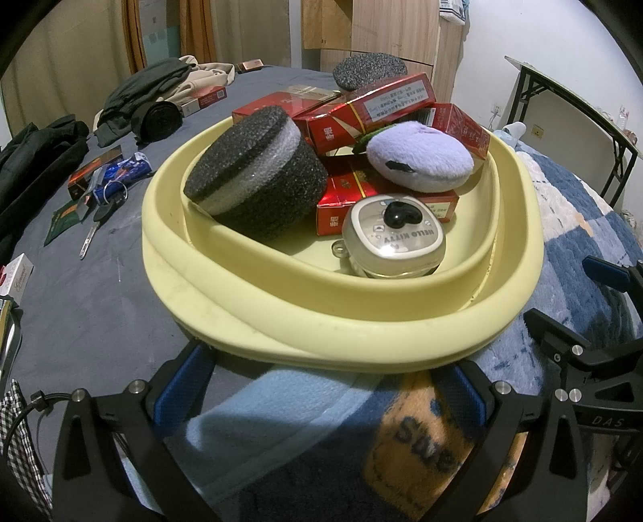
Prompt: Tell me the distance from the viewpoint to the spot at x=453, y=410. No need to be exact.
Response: 7 cm.

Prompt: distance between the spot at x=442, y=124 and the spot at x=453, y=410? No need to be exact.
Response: 14 cm.

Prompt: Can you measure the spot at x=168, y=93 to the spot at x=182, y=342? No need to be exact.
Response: 41 cm.

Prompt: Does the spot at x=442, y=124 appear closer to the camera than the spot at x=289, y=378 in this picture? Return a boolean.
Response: False

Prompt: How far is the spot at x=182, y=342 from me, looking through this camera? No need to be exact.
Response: 10 cm.

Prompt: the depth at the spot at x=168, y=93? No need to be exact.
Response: 28 cm.

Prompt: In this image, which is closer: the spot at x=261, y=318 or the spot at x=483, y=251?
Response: The spot at x=261, y=318.

